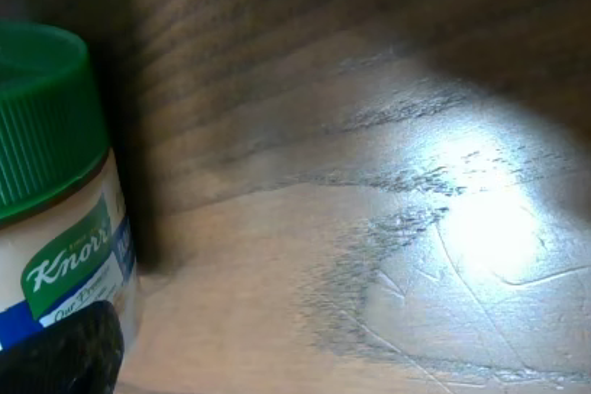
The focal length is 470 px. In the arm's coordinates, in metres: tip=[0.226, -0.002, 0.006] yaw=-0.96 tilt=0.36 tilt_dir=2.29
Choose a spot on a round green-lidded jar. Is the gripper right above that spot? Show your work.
Round green-lidded jar: at (13, 252)
Where the gripper would land: (383, 281)
Error right in the picture ~ -0.058 m
Error up in the picture ~ 0.022 m
Picture right, in the arm's axes = (cos(yaw), sin(yaw)) = (cos(-0.96), sin(-0.96)) = (0.574, -0.819)
Picture up, in the arm's axes = (-sin(yaw), cos(yaw)) = (0.819, 0.574)
Move = error right * picture right + error up * picture up = -0.058 * (0.574, -0.819) + 0.022 * (0.819, 0.574) = (-0.015, 0.060) m
New position = tip + move = (0.226, -0.002) + (-0.015, 0.060) = (0.211, 0.058) m
Distance to move = sqrt((-0.015)**2 + 0.060**2) = 0.062 m
Lined up (within 0.02 m)? 0.062 >= 0.02, so no
